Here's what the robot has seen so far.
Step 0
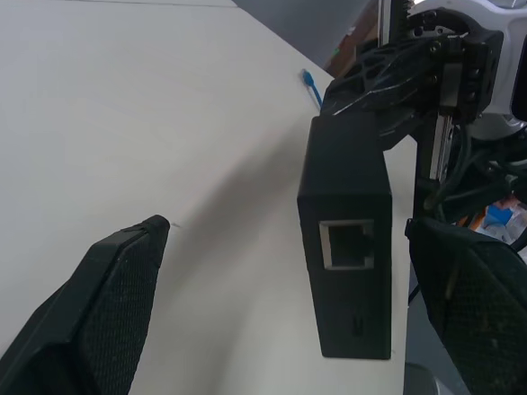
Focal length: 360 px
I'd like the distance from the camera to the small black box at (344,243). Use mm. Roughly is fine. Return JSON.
{"estimate_mm": 76}
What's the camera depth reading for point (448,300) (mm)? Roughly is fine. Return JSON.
{"estimate_mm": 78}
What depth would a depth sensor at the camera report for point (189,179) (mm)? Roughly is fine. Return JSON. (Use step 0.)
{"estimate_mm": 235}
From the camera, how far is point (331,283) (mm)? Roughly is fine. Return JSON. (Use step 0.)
{"estimate_mm": 81}
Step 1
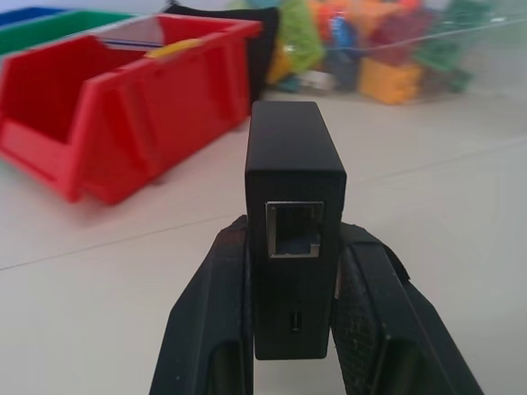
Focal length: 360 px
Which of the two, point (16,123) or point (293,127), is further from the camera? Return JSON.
{"estimate": "point (16,123)"}
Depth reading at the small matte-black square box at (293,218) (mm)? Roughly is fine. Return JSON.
{"estimate_mm": 73}
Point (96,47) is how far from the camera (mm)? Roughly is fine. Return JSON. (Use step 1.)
{"estimate_mm": 302}
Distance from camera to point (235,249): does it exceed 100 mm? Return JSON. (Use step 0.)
{"estimate": true}
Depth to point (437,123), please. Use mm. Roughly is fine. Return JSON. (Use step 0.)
{"estimate_mm": 157}
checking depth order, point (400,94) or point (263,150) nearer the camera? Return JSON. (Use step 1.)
{"estimate": "point (263,150)"}
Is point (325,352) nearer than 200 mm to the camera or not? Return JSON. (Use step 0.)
{"estimate": true}
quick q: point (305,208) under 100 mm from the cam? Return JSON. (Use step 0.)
{"estimate": true}
